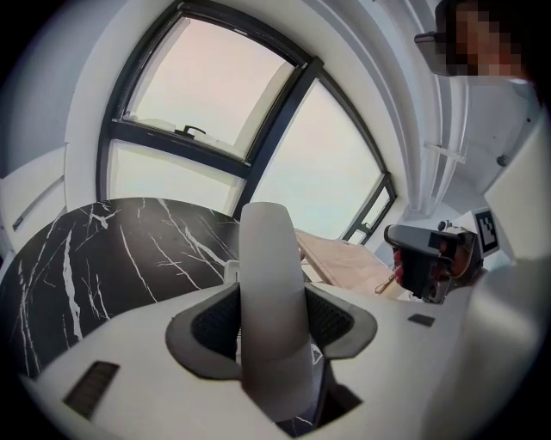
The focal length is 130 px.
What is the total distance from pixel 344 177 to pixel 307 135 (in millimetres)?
624

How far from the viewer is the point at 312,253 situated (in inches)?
21.50

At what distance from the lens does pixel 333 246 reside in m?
0.794

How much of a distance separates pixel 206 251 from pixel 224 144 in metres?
0.657

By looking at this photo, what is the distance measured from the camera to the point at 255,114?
65.1cm

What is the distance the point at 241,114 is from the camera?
2.051ft

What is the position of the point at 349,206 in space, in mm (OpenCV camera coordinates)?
(931, -159, 1475)

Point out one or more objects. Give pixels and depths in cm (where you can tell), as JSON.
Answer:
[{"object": "table", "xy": [113, 250]}, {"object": "pale grey telephone handset", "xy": [269, 250], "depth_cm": 9.8}]

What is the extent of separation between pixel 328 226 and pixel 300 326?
1.567 m

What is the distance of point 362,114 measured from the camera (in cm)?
79.4

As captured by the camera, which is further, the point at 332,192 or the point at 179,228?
the point at 332,192

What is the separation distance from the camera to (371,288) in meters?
0.504

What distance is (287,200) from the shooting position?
1.085m

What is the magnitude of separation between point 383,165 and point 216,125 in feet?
6.151

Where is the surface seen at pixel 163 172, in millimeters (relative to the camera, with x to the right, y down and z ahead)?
(-642, -275, 595)

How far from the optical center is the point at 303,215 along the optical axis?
48.99 inches

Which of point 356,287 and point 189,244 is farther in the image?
point 356,287

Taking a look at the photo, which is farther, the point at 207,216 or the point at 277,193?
the point at 277,193
